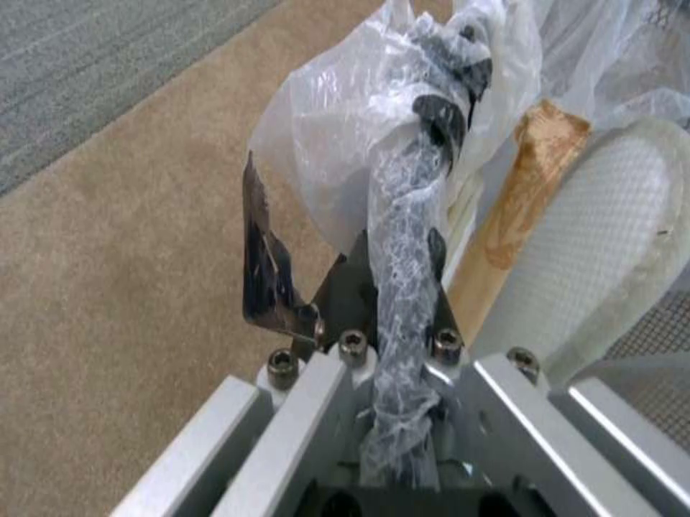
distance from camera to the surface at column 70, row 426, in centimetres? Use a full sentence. The image puts the surface at column 70, row 426 at a depth of 30.8 centimeters.
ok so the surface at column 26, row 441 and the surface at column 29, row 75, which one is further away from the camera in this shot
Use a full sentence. Of the surface at column 26, row 441 and the surface at column 29, row 75, the more remote from the camera is the surface at column 29, row 75.
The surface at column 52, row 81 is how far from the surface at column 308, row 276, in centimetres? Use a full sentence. Going straight from the surface at column 308, row 276 to the surface at column 52, row 81 covers 40.8 centimeters.
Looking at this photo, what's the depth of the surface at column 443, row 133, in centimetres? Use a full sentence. In this image, the depth of the surface at column 443, row 133 is roughly 12.2 centimeters.
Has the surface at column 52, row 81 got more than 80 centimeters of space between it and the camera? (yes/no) no
